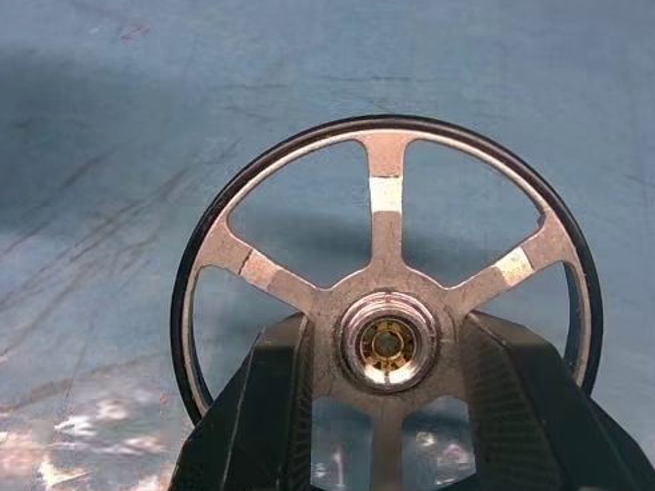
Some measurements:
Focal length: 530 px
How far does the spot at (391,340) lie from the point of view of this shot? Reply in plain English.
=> From where the picture was taken, the spot at (391,340) is about 3.7 inches away.
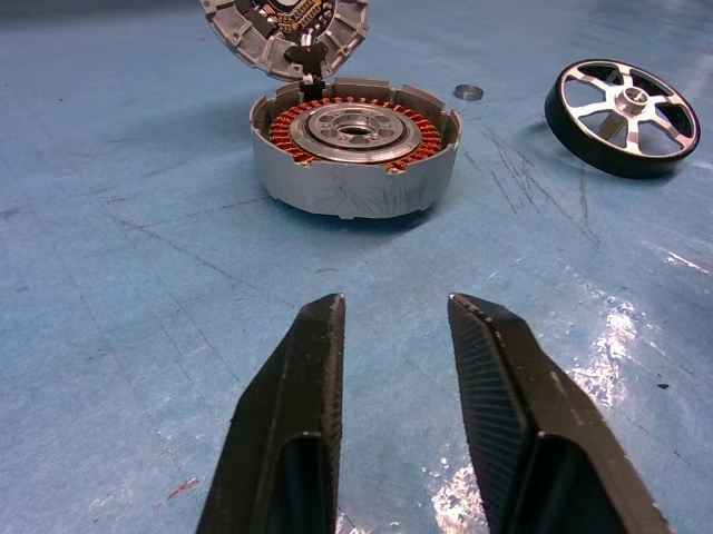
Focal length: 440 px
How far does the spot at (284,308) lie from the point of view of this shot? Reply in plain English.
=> From where the picture was taken, the spot at (284,308) is about 6.0 inches away.
